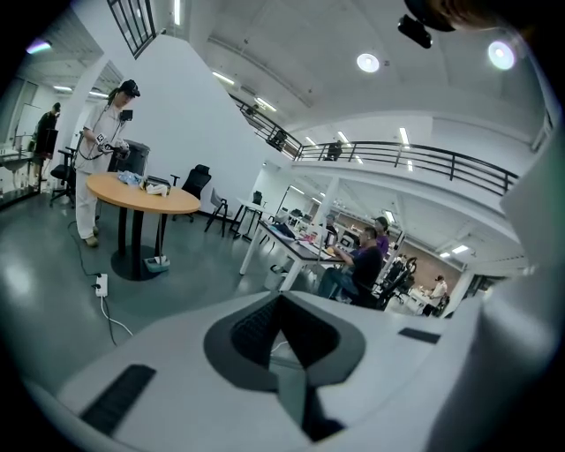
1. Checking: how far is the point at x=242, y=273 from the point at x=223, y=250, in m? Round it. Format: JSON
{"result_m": 0.57}
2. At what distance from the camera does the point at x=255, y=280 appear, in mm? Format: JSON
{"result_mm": 1611}
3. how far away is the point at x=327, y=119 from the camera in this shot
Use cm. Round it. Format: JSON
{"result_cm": 328}
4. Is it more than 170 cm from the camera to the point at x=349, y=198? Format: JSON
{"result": true}
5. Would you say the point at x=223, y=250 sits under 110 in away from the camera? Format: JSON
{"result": true}
